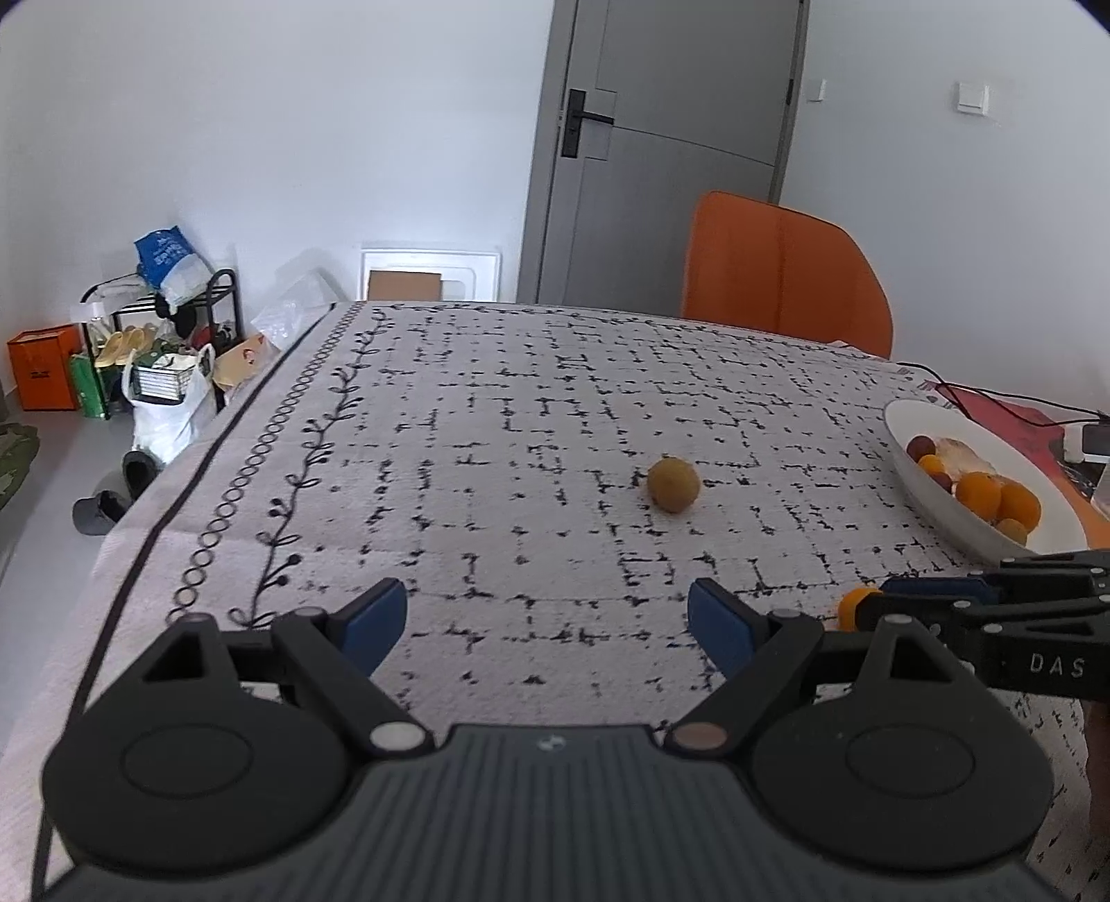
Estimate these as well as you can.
* **the brownish-yellow round fruit at (673, 484) width estimate:** 1.1 inches
* **viewer distance to the orange chair at (784, 270):** 31.2 inches
* **farther from viewpoint the grey door at (680, 146) vs the brownish-yellow round fruit at (673, 484):** The grey door
